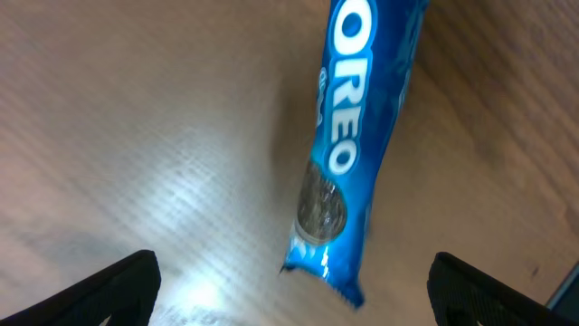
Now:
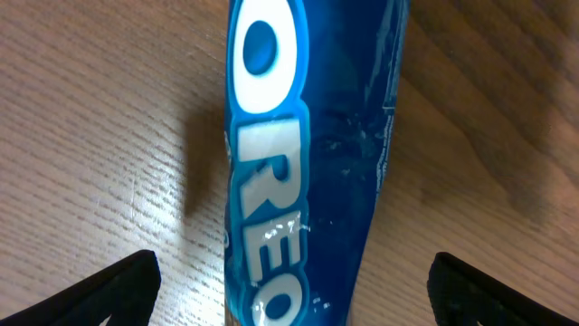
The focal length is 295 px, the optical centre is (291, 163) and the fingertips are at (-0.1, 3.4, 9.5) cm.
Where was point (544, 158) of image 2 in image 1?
[497, 122]
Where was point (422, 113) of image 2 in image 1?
[424, 84]
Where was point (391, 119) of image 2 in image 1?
[408, 71]
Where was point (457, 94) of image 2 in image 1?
[446, 75]
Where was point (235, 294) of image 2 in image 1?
[321, 148]
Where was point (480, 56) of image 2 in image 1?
[461, 54]
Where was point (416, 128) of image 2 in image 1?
[420, 94]
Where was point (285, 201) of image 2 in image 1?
[355, 99]
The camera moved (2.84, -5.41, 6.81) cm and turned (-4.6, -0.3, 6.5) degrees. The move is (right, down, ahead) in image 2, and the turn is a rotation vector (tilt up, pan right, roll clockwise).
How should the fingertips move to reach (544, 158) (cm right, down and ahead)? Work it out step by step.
In image 1: (497, 122)
Lens distortion: small
Without the rotation = (497, 122) rotated by (4.6, 0.3, -6.5) degrees = (496, 74)
Shift in y = 74 - 158 = -84 px
Pixels from centre = 74 - 163 = -89 px
Depth = (focal length * move down - pixels from centre * move ahead) / shift = (295 * (-5.41) - (-89) * 6.81) / (-84) = (-1595.95 - (-606.09)) / (-84) = -989.86 / (-84) = 11.8 cm
Right of the camera ~ 10.3 cm
Down from the camera ~ -0.2 cm
From the fingertips = (right, down, depth) - fingertips = (10.3, -0.2, 11.8) - (-0.1, 3.4, 9.5) = (10.4, -3.6, 2.3) cm
Between the fingers? no
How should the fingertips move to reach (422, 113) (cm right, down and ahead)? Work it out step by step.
In image 1: (424, 84)
Lens distortion: small
Without the rotation = (424, 84) rotated by (4.6, 0.3, -6.5) degrees = (418, 43)
Shift in y = 43 - 113 = -70 px
Pixels from centre = 43 - 163 = -120 px
Depth = (focal length * move down - pixels from centre * move ahead) / shift = (295 * (-5.41) - (-120) * 6.81) / (-70) = (-1595.95 - (-817.2)) / (-70) = -778.75 / (-70) = 11.1 cm
Right of the camera = (x - centre x) * depth / focal length = (422 - 291) * 11.1 / 295 = 4.9 cm
Down from the camera = (y - centre y) * depth / focal length = (113 - 163) * 11.1 / 295 = -1.9 cm
From the fingertips = (right, down, depth) - fingertips = (4.9, -1.9, 11.1) - (-0.1, 3.4, 9.5) = (5.0, -5.3, 1.6) cm
Between the fingers? no
